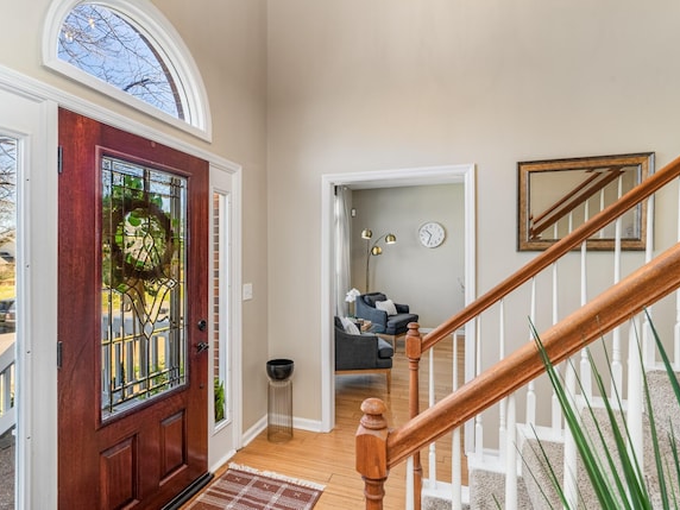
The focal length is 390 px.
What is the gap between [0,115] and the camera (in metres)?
1.39

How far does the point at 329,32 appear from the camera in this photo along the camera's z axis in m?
3.21

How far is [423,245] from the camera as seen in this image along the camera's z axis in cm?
727

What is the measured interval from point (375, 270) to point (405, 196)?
1517mm

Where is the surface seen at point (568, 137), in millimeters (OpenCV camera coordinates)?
(1530, -788, 2692)

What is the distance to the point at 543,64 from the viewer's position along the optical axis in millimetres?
2739

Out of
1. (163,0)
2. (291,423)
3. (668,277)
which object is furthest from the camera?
(291,423)

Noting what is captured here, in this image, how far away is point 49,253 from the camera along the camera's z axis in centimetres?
156

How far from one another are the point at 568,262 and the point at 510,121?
1.05 meters

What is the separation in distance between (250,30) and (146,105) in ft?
4.77

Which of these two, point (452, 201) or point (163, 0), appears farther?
point (452, 201)

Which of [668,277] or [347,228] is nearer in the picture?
[668,277]

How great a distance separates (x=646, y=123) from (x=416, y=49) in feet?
5.25

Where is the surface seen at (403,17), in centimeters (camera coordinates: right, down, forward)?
(48, -182, 303)

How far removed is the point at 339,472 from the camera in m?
2.64

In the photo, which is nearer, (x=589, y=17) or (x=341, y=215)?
(x=589, y=17)

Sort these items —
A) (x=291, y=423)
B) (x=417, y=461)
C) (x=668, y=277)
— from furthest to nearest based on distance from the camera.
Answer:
(x=291, y=423)
(x=417, y=461)
(x=668, y=277)

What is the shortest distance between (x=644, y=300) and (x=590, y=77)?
2429 millimetres

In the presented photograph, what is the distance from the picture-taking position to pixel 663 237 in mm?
2522

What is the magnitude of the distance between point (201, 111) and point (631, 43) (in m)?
2.81

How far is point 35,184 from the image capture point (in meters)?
1.51

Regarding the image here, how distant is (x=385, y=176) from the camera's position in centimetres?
311

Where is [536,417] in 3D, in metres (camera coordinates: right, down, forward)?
(1.35, 1.12, 2.75)
